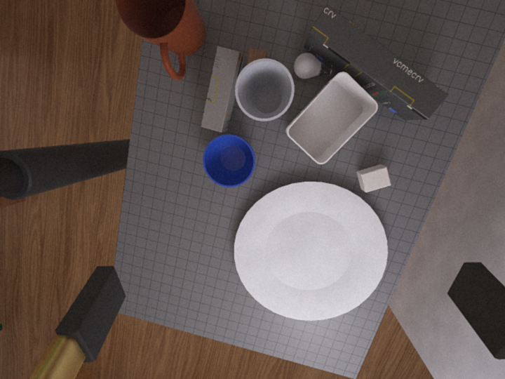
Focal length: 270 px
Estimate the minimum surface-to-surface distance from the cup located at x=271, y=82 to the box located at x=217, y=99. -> 2 centimeters.
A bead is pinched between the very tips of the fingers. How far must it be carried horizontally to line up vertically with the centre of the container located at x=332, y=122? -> 9 centimeters.
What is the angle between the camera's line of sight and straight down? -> 14°.
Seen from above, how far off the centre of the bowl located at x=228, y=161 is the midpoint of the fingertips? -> 8 centimeters.
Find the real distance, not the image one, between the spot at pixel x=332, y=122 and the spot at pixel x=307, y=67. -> 9 centimeters.
